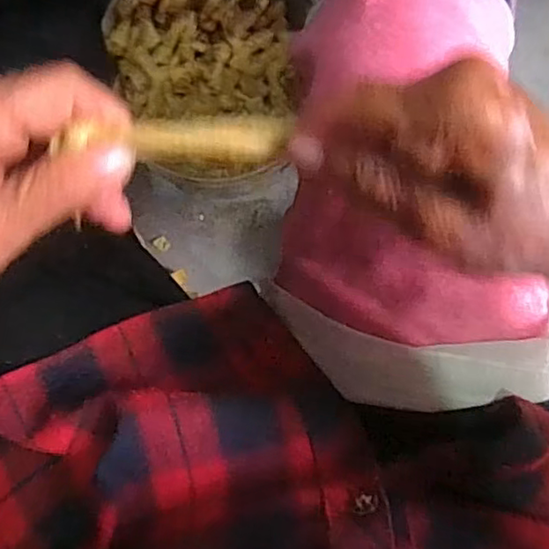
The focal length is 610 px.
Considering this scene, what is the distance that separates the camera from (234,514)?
322 millimetres

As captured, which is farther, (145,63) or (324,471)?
(145,63)

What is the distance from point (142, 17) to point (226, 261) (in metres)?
0.363

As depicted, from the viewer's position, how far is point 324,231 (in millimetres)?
385

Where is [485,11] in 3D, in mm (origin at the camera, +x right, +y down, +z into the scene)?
(128, -161, 368)

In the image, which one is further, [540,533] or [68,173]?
[540,533]

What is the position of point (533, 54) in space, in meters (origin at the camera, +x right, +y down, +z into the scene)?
(0.343, -0.293, 0.804)

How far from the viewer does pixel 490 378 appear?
33.8cm

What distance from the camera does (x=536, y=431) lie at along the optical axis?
319mm

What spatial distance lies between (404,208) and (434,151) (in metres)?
0.025

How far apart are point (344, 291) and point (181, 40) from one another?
38.6 cm

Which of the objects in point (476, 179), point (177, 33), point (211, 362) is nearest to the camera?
point (476, 179)

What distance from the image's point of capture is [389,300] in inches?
14.06

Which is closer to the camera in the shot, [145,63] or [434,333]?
[434,333]

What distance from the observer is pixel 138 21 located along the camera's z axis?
0.629 meters

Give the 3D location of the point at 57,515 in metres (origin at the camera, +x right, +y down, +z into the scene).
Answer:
(-0.124, 0.136, 0.354)

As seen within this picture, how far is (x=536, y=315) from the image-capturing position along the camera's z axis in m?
0.358

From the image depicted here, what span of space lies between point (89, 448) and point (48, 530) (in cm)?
5.7

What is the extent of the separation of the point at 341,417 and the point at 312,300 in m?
0.075

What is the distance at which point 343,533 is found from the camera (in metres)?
0.291

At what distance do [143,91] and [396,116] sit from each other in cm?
50.4

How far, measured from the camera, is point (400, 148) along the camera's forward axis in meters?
0.184

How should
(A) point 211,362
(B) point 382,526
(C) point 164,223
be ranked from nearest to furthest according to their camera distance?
(B) point 382,526, (A) point 211,362, (C) point 164,223
